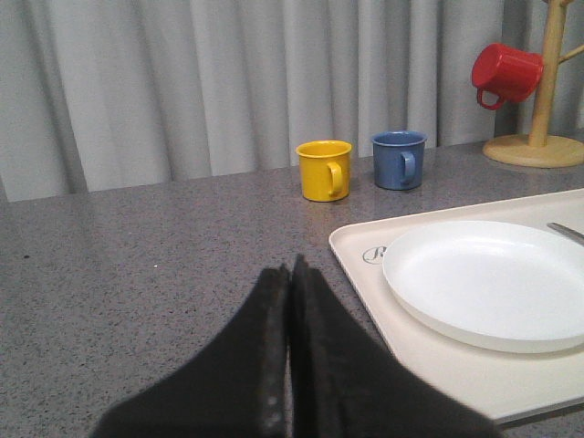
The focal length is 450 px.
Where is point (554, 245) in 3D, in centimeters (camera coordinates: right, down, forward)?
(24.7, 4.5, 42.7)

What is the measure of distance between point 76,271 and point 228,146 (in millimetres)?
345

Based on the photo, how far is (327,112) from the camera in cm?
78.7

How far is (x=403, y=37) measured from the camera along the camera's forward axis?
0.765 m

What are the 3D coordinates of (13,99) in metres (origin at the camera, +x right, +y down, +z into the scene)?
(-0.423, -0.149, 0.682)

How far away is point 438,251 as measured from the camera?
18.18 inches

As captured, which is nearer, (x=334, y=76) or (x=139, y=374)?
(x=139, y=374)

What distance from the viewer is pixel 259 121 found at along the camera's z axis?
2.541ft

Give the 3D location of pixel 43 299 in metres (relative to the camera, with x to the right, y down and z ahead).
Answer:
(-0.247, 0.100, 0.447)

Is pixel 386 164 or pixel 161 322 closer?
pixel 161 322

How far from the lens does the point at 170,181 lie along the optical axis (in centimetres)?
77.5

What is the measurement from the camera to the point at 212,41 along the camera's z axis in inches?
27.52

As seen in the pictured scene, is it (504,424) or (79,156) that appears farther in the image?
(79,156)

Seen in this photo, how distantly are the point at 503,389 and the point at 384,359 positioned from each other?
0.270m

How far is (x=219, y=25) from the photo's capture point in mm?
696

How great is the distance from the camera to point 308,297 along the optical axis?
0.101 metres

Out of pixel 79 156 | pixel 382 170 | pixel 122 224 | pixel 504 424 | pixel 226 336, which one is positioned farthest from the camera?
pixel 79 156

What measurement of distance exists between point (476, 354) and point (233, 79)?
55.4 cm

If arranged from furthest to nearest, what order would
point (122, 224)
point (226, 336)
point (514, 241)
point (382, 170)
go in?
point (382, 170) → point (122, 224) → point (514, 241) → point (226, 336)

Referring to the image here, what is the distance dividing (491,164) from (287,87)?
0.352 meters

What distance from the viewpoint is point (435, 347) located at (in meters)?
0.336

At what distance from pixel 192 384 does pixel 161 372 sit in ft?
0.993

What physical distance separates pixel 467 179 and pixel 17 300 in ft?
1.927
